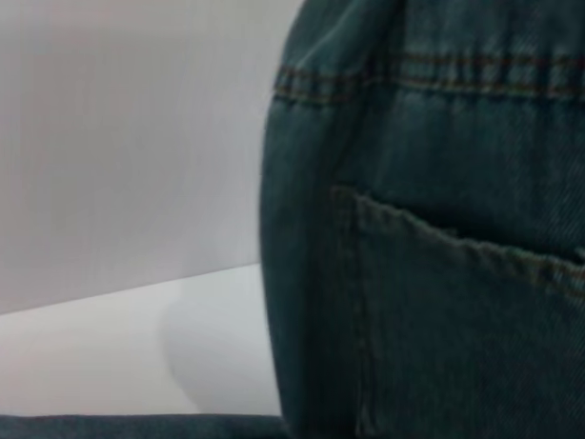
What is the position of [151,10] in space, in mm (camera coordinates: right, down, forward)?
(-66, -98, 275)

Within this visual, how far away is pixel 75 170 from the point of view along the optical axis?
0.960 feet

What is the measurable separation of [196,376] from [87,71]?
0.515 ft

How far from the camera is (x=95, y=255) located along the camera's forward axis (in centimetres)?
33.0

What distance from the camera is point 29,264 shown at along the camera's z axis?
12.17 inches

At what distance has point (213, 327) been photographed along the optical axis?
33.2 cm

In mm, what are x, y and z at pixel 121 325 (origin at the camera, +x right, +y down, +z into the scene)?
(-95, 59, 324)

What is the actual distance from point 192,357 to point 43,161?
4.89 inches

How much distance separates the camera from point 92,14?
0.26 metres

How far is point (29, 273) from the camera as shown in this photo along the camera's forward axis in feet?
1.02

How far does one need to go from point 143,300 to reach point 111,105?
12.2cm

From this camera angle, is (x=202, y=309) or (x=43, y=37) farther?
(x=202, y=309)

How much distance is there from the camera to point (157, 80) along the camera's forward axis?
29.2 centimetres

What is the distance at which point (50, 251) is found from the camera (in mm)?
312

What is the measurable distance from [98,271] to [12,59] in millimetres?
133

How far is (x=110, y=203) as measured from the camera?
315 millimetres

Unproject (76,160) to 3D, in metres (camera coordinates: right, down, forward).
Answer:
(-0.107, -0.029, 0.290)

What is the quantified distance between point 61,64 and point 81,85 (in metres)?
0.01
